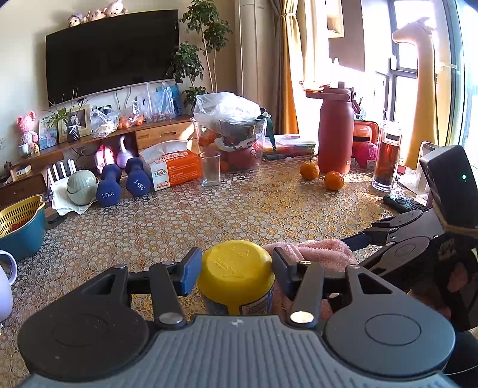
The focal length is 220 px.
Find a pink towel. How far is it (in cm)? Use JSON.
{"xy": [334, 255], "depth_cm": 20.1}
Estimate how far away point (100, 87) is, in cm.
139.6
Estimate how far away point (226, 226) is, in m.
0.399
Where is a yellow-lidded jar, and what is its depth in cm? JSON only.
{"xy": [236, 278], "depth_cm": 13.5}
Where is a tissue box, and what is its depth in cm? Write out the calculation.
Position in the image: (178, 166)
Edge pixels: (164, 141), (178, 184)
Apparent size = √((178 − 164)² + (184 − 141)²) = 45 px
Real size ≈ 11.2 cm
Distance from the camera = focal length × real size ÷ apparent size = 220 × 11.2 ÷ 45 = 54.8 cm
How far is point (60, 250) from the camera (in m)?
0.325
